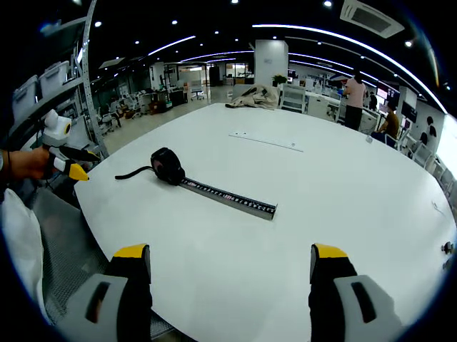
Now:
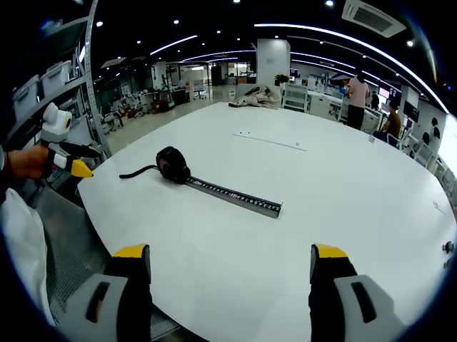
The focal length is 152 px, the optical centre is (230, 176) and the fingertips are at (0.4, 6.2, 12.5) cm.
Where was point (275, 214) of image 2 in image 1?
[270, 216]
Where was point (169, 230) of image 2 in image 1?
[164, 231]
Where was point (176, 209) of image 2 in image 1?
[171, 210]
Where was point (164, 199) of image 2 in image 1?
[159, 200]
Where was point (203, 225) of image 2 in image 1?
[198, 227]
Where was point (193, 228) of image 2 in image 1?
[188, 229]
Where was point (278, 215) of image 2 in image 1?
[272, 217]
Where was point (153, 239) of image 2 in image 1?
[151, 239]
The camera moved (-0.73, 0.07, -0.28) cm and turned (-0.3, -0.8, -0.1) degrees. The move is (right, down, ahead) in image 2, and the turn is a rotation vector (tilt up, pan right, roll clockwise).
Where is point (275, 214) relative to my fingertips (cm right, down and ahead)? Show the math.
In image 1: (270, 216)
Lens distortion: small
Without the rotation = (270, 216) rotated by (0.3, 0.8, 0.1) degrees = (272, 215)
Parallax in x = 272 - 275 = -3 px, too small to triangulate
Depth ≈ 28.2 cm
Right of the camera ≈ 8.7 cm
Down from the camera ≈ 7.5 cm
Offset = (right, down, depth) - fingertips = (8.7, 7.5, 28.2) - (0.4, 6.2, 12.5) = (8.3, 1.3, 15.7) cm
Between the fingers? no
